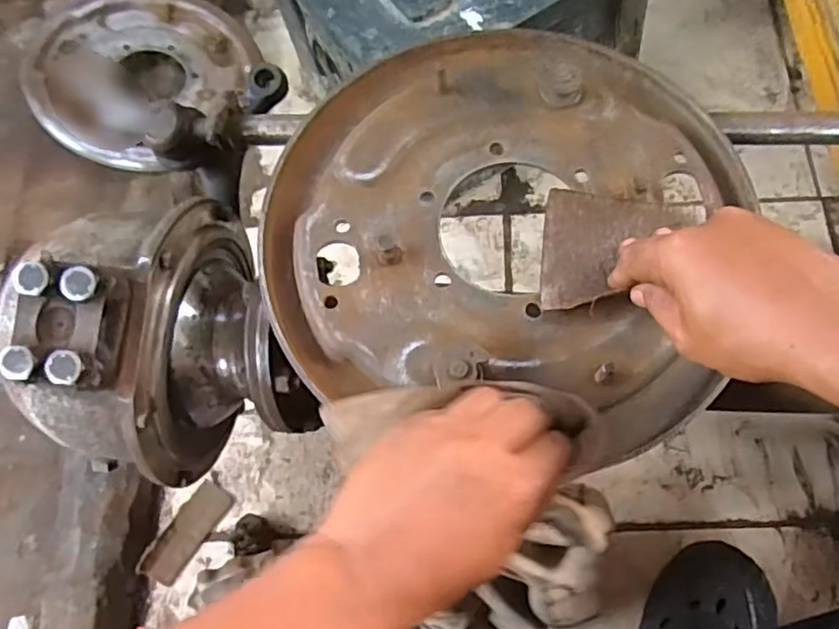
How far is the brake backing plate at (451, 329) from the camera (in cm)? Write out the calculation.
Endpoints: (264, 205), (756, 205)
Actual size ≈ 30.6 cm
Size in the image = 756 − 264 = 492 px
Focal length ≈ 640 px
Depth = focal length × actual size ÷ size in the image = 640 × 30.6 ÷ 492 = 39.8 cm
